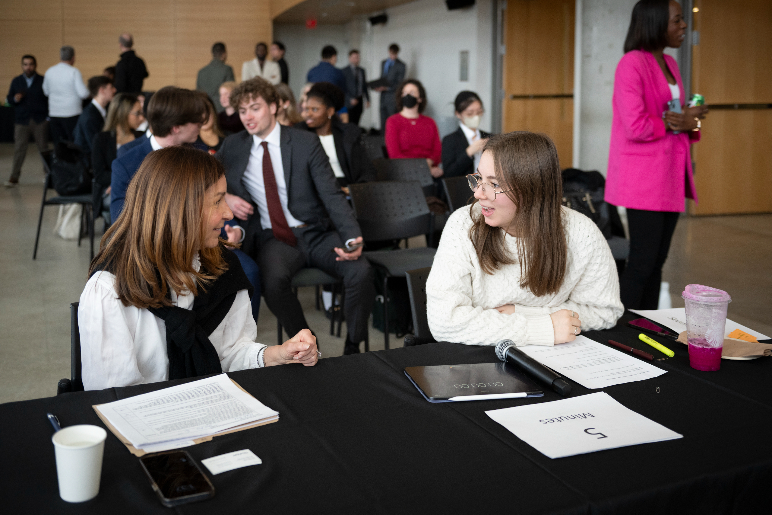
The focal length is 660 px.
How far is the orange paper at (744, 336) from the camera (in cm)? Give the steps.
Edge pixels: (728, 334), (757, 341)
Real span ~ 7.6 cm
Apparent span = sqrt((757 - 728)**2 + (341 - 334)**2) = 30 px
Depth = focal length * real span / apparent span = 660 * 7.6 / 30 = 167.2 cm
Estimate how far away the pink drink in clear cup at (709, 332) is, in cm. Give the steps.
Edge pixels: (708, 286), (695, 369)
Real span ~ 17.8 cm
Apparent span = sqrt((708 - 695)**2 + (369 - 286)**2) = 84 px
Depth = focal length * real span / apparent span = 660 * 17.8 / 84 = 139.9 cm
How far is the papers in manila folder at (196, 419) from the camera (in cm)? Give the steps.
Edge pixels: (93, 405), (277, 418)
Real span ~ 31.3 cm
Apparent span = sqrt((277 - 93)**2 + (418 - 405)**2) = 184 px
Depth = focal length * real span / apparent span = 660 * 31.3 / 184 = 112.3 cm
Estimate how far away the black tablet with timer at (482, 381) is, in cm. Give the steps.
Edge pixels: (404, 369), (542, 395)
Real span ~ 28.7 cm
Apparent span = sqrt((542 - 404)**2 + (395 - 369)**2) = 140 px
Depth = focal length * real span / apparent span = 660 * 28.7 / 140 = 135.3 cm
